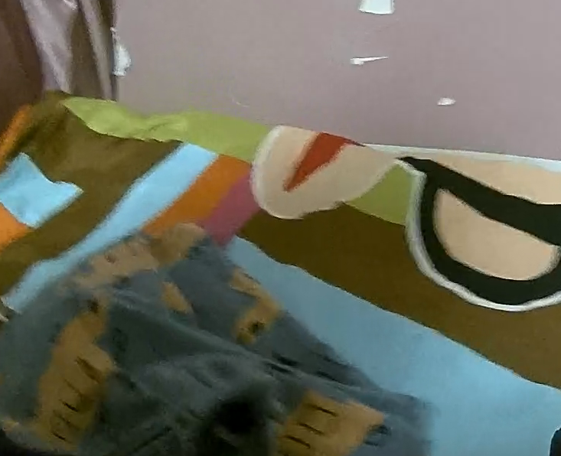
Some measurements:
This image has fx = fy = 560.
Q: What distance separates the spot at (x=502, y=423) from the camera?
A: about 8.8 inches
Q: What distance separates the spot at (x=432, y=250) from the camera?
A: about 13.1 inches
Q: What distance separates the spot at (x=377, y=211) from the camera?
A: about 14.7 inches
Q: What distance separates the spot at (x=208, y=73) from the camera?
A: about 22.3 inches
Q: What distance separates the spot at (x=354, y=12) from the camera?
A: about 17.5 inches
